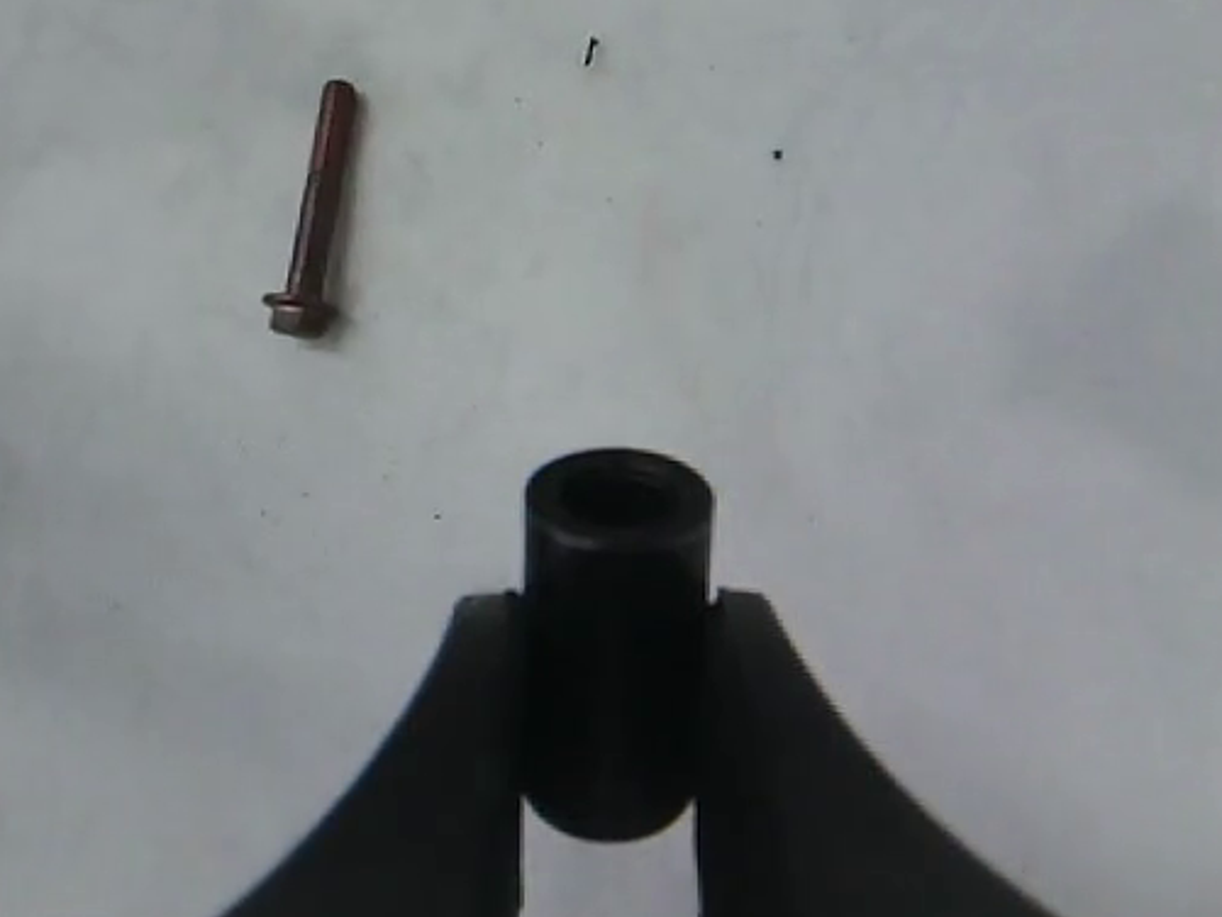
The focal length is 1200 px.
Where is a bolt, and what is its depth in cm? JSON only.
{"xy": [313, 208], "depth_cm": 33.0}
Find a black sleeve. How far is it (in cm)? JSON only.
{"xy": [618, 540], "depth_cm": 10.4}
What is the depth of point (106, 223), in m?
0.36
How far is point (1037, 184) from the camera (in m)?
0.29
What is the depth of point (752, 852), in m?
0.08
